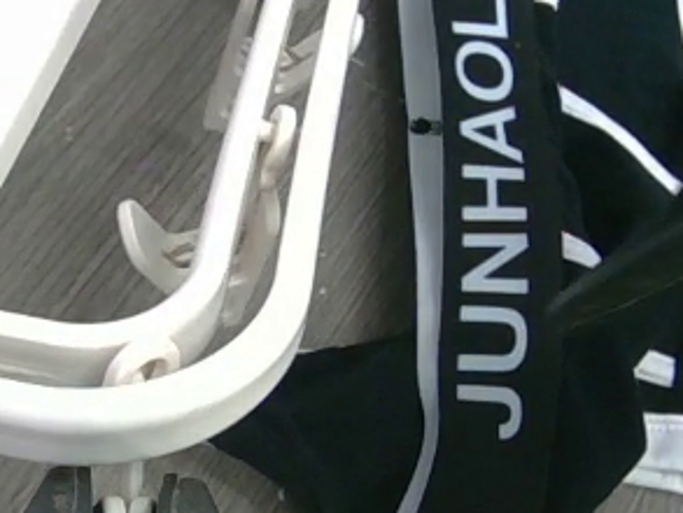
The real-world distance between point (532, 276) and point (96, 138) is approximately 12.5 centimetres.
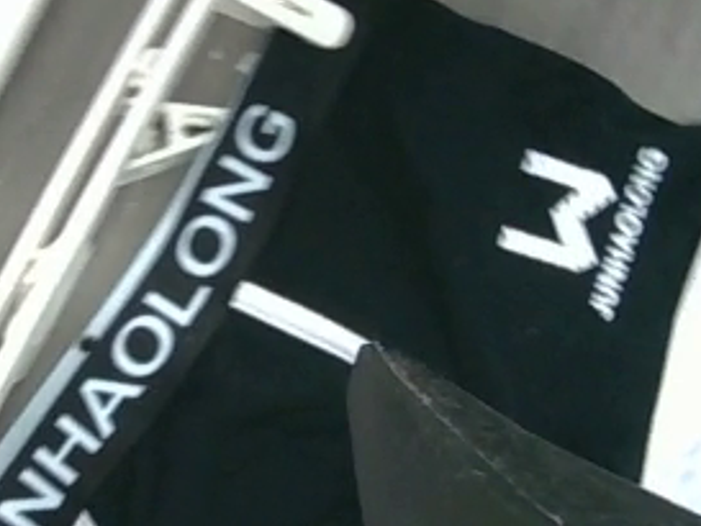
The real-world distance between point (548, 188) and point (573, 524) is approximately 29.7 centimetres.
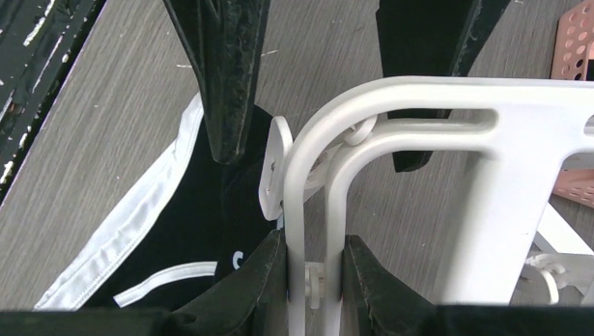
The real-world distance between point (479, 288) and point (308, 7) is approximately 29.0 centimetres.
